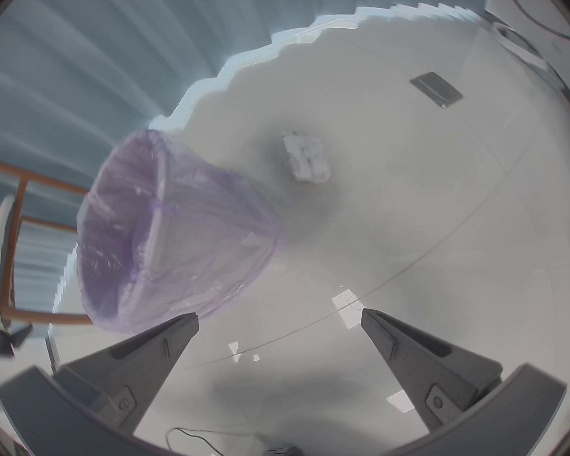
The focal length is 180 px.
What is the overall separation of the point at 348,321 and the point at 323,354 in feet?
0.253

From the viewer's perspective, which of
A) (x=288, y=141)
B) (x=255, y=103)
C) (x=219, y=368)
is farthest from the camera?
(x=255, y=103)

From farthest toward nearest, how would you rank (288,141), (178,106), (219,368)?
(178,106), (219,368), (288,141)

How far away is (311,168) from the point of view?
1.001 feet

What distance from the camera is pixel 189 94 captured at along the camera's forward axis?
51.4 centimetres

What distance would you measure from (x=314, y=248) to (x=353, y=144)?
9.05 inches

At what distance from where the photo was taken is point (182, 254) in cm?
13.1

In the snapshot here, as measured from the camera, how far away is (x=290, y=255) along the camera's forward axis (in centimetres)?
32.8

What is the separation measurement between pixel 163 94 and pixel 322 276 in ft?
2.348

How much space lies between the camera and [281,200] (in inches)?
13.92

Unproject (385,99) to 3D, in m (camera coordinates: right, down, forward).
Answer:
(0.241, -0.306, 0.334)

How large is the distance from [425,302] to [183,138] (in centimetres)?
75.6

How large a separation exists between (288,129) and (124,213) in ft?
1.219

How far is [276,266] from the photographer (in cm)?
33.2

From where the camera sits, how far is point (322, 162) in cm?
31.7

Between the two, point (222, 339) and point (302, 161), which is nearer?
point (302, 161)

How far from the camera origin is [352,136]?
33.9 cm

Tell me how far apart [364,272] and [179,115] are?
2.492 feet

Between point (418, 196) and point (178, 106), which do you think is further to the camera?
point (178, 106)

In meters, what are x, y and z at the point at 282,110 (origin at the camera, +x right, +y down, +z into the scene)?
(-0.005, -0.297, 0.400)

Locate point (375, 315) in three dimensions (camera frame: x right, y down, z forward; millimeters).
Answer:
(48, 46, 81)

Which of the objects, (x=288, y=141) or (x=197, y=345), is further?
(x=197, y=345)

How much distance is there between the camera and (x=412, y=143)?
0.301 meters
